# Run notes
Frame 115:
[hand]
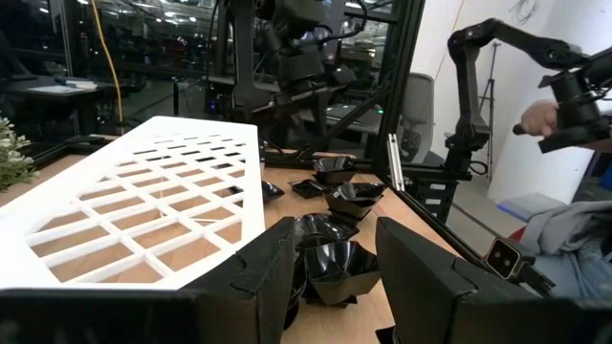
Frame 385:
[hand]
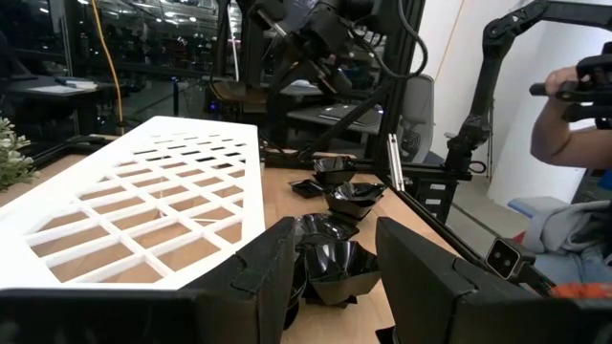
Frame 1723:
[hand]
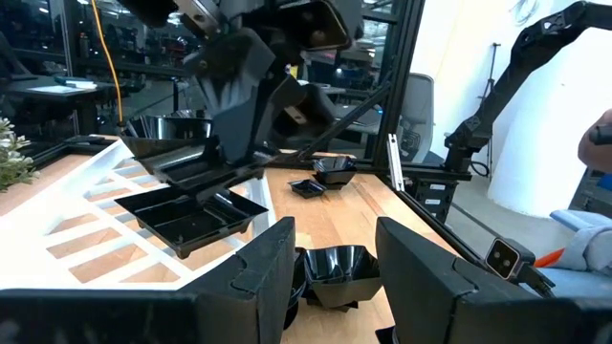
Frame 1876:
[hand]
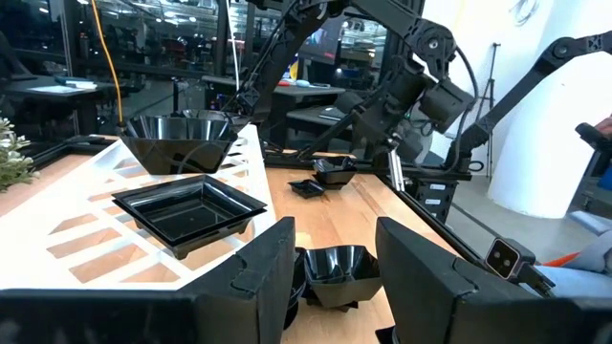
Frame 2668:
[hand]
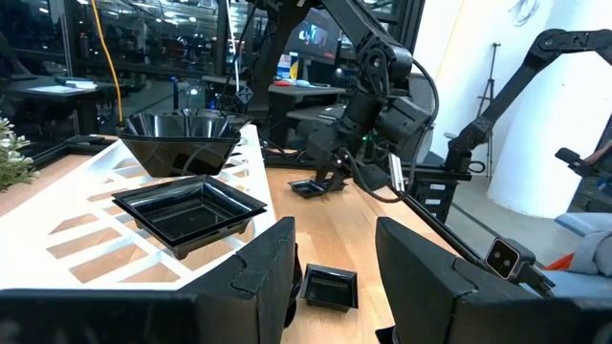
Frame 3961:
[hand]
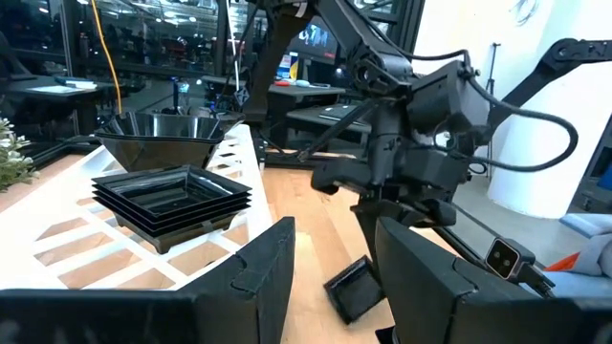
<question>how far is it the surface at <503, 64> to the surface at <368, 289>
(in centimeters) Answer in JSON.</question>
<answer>{"answer_cm": 356.6}</answer>
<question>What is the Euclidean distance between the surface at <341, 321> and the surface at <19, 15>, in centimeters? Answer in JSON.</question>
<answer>{"answer_cm": 416.3}</answer>
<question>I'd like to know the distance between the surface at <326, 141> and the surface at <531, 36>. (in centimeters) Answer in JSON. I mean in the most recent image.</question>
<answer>{"answer_cm": 298.0}</answer>
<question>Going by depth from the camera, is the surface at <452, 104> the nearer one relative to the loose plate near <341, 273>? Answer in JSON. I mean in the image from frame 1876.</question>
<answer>{"answer": false}</answer>
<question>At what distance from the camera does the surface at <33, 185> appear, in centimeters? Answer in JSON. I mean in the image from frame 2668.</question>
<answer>{"answer_cm": 49.7}</answer>
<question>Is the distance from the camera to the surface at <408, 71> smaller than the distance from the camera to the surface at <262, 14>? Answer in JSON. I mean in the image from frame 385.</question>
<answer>{"answer": false}</answer>
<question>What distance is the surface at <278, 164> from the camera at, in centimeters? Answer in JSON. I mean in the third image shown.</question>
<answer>{"answer_cm": 77.6}</answer>
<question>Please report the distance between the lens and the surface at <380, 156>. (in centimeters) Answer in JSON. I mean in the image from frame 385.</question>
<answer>{"answer_cm": 81.9}</answer>
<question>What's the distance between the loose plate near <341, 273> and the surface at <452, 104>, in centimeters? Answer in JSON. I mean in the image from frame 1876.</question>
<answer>{"answer_cm": 33.7}</answer>
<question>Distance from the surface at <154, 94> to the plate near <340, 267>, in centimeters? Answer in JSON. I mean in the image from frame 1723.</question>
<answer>{"answer_cm": 375.8}</answer>
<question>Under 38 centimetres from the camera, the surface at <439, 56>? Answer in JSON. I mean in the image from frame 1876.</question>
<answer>{"answer": false}</answer>
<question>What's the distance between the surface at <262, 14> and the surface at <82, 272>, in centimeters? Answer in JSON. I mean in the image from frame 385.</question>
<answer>{"answer_cm": 39.9}</answer>
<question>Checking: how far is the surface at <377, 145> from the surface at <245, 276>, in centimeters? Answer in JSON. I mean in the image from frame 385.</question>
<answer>{"answer_cm": 78.7}</answer>
